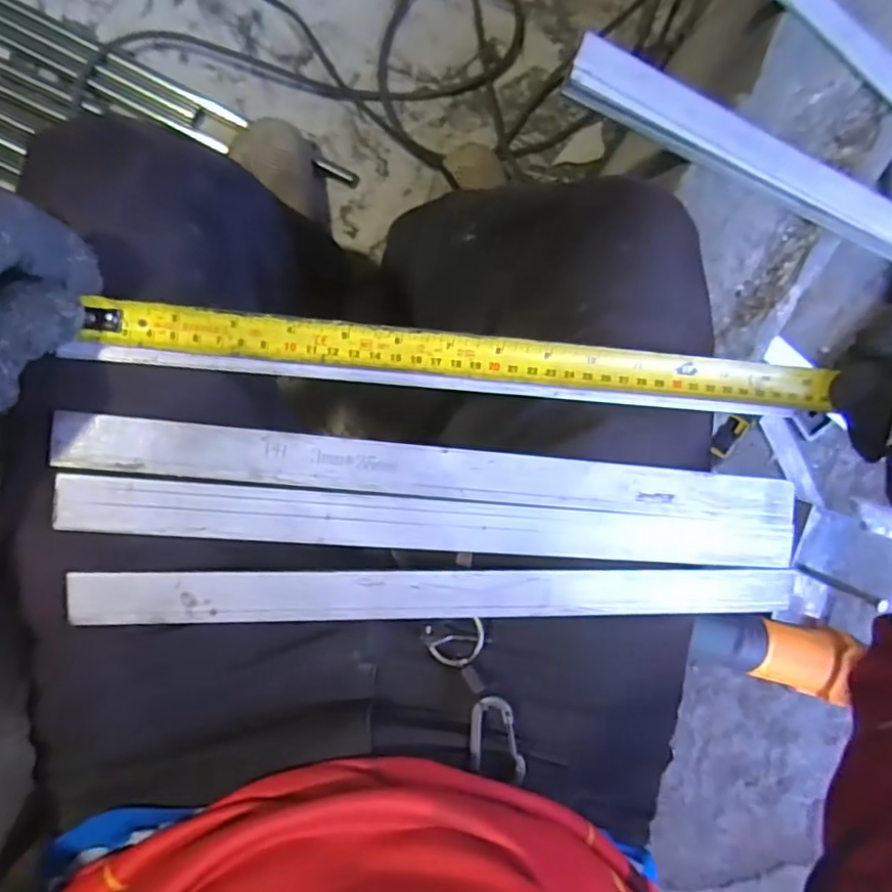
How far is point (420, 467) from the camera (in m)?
0.30
